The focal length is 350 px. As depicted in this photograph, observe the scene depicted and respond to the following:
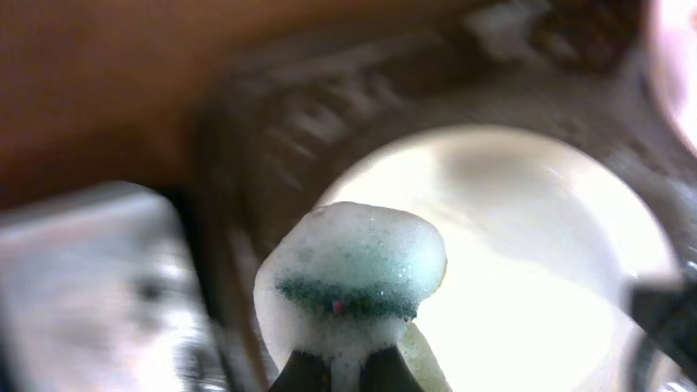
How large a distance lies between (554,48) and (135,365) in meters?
0.317

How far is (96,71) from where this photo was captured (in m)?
0.220

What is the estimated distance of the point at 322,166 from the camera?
20.1 centimetres

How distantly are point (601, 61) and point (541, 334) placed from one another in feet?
0.478

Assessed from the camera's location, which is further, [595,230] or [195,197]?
[195,197]

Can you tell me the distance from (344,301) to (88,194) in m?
0.224

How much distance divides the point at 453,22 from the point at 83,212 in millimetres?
253

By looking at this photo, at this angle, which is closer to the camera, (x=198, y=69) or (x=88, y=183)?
(x=198, y=69)

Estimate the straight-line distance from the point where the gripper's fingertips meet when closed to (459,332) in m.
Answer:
0.131

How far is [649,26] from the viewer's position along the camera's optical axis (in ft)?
0.547

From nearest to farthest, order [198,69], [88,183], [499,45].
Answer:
1. [499,45]
2. [198,69]
3. [88,183]

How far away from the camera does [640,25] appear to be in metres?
0.167

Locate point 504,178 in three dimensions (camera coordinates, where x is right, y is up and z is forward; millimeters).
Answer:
(82, 10, 186)

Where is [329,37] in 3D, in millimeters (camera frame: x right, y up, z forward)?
(-11, 88, 193)

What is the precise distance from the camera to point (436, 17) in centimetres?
18.2

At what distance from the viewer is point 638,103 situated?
172 mm

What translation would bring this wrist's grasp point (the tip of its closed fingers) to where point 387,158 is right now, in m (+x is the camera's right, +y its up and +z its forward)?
(0.022, 0.055, 0.100)

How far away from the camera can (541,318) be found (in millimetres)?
192

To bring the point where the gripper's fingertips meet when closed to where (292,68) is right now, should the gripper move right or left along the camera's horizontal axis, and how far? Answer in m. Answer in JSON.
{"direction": "left", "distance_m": 0.031}

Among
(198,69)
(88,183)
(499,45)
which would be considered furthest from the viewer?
(88,183)

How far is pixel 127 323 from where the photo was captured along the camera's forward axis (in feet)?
0.770

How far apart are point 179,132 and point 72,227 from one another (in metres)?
0.101

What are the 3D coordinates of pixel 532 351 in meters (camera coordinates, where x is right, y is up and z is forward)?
(0.102, -0.086, 0.196)

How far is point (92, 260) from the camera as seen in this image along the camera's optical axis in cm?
23.3

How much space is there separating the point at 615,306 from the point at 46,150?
0.357 m

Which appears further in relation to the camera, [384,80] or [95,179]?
[95,179]

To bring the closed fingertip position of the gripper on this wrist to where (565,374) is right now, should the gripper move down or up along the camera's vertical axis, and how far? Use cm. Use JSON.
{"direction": "down", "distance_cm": 6.5}
